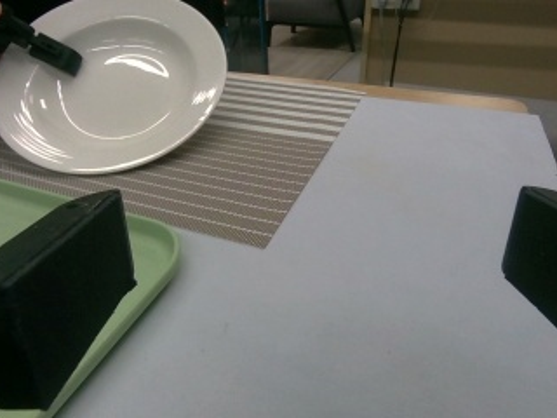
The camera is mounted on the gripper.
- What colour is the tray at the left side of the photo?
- The tray is light green.
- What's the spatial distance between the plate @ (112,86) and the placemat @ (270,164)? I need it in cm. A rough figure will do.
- 18 cm
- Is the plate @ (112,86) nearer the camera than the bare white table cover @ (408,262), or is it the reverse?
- The bare white table cover
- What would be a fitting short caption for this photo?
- Robot gripper above a table setting
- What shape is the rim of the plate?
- Round
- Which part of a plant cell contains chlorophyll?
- The chloroplast
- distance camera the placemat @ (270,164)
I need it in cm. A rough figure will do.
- 32 cm
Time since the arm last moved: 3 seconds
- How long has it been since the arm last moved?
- It has been 3 seconds since the arm last moved.
